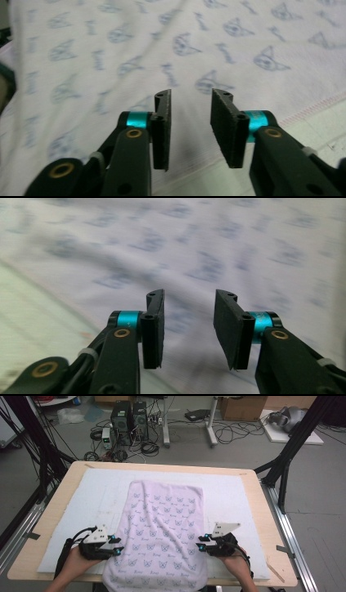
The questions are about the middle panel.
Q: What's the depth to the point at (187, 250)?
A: 6.5 inches
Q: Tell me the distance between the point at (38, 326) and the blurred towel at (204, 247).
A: 5.9 inches
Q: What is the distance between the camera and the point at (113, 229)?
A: 7.0 inches
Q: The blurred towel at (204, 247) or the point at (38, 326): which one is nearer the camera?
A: the point at (38, 326)
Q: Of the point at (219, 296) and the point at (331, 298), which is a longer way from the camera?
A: the point at (331, 298)
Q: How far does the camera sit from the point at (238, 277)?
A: 5.8 inches
